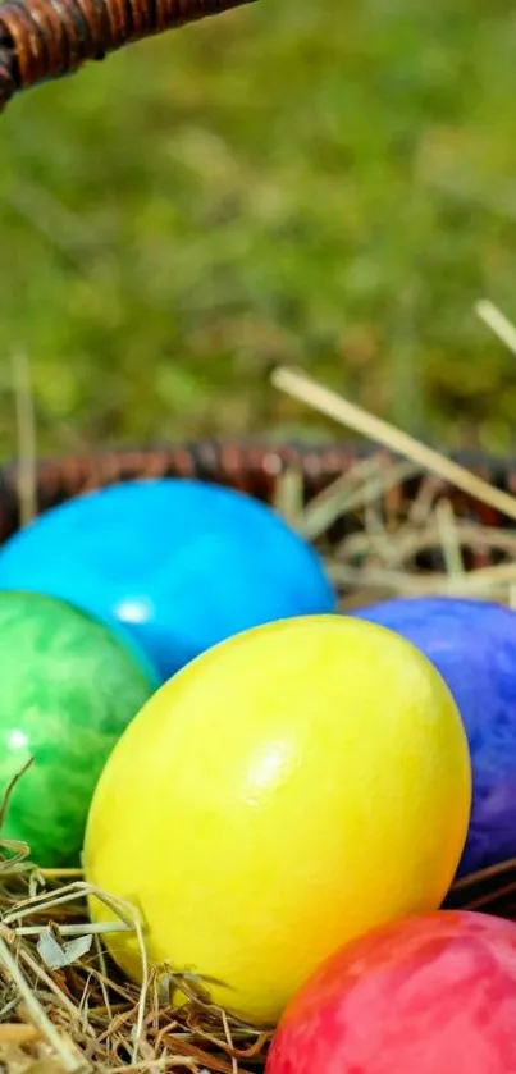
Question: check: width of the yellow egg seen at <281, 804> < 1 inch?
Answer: no

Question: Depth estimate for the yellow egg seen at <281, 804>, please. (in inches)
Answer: The yellow egg seen at <281, 804> lies at roughly 10.4 inches from the camera.

